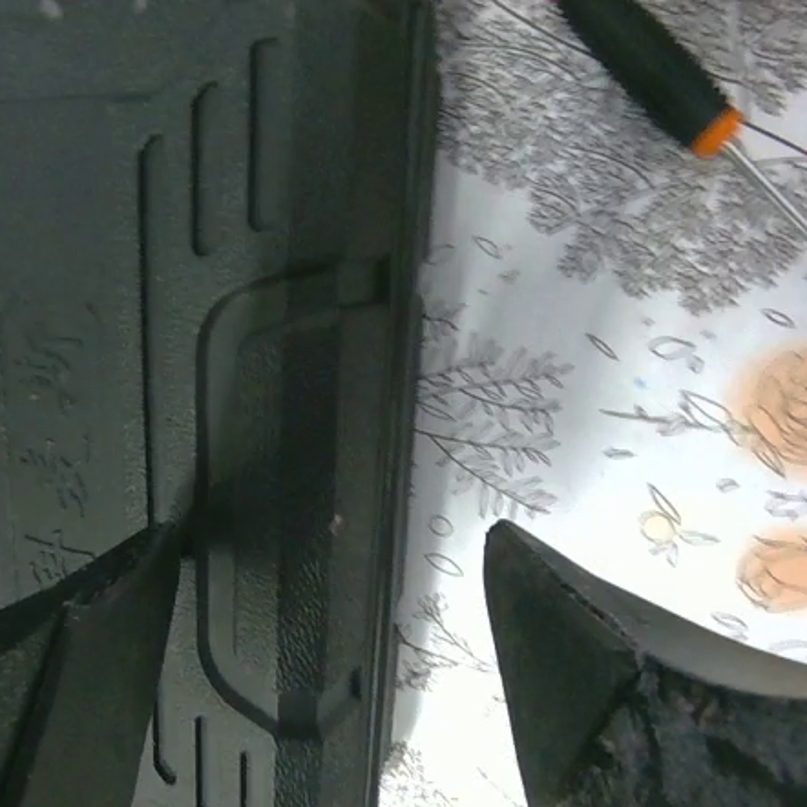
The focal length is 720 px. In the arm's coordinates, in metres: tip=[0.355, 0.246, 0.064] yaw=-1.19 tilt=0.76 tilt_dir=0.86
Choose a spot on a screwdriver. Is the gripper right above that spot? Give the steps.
Screwdriver: at (652, 68)
Where the gripper would land: (330, 535)
Error right in the image ≈ 0.054 m
Error up in the image ≈ 0.095 m
Image right, in the arm's axes = (cos(yaw), sin(yaw)) = (cos(-1.19), sin(-1.19)) = (0.372, -0.928)
Image up, in the arm's axes = (-sin(yaw), cos(yaw)) = (0.928, 0.372)
Move = error right · image right + error up · image up = 0.054 · (0.372, -0.928) + 0.095 · (0.928, 0.372) = (0.108, -0.015) m
Target = tip + move = (0.355, 0.246) + (0.108, -0.015) = (0.463, 0.231) m
Distance to move = √(0.108² + (-0.015)²) = 0.109 m
Lined up (within 0.02 m)? 0.109 ≥ 0.02, so no
